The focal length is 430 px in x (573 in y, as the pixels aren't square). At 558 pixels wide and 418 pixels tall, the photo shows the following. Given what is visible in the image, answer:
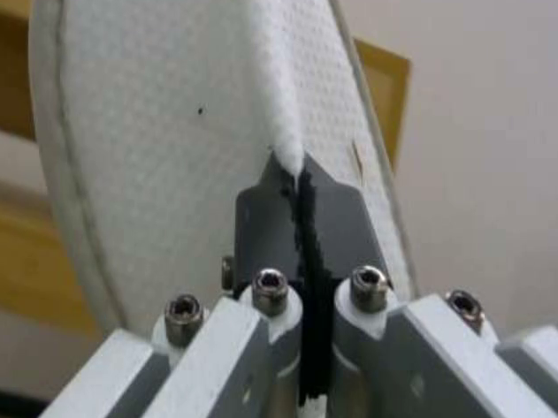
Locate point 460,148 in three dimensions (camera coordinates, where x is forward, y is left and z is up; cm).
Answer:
(142.3, -58.6, 15.1)

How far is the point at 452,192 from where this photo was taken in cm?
143.7

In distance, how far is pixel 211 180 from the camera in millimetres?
164

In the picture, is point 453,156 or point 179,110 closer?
point 179,110

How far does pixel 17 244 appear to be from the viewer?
53.5 cm

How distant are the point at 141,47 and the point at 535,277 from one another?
166.6cm

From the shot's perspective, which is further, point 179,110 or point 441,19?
point 441,19

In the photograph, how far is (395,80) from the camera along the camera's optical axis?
2.053 feet

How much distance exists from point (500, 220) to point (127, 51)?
155.0 cm

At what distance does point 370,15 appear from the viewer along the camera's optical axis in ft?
4.206

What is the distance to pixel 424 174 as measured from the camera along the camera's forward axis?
140.8 centimetres

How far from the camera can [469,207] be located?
1457 millimetres

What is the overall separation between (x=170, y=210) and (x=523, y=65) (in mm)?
1544

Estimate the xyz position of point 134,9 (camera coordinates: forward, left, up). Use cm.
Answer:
(16.1, 5.6, 5.9)

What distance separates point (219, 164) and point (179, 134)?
0.060 feet

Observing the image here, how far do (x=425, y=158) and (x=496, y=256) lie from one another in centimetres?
36.7

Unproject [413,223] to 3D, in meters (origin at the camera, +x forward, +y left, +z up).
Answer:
(1.409, -0.429, -0.032)

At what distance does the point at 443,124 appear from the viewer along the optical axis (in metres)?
1.398

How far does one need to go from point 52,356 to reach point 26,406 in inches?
4.28

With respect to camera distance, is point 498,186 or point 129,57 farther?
point 498,186

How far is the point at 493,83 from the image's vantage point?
1.409 meters
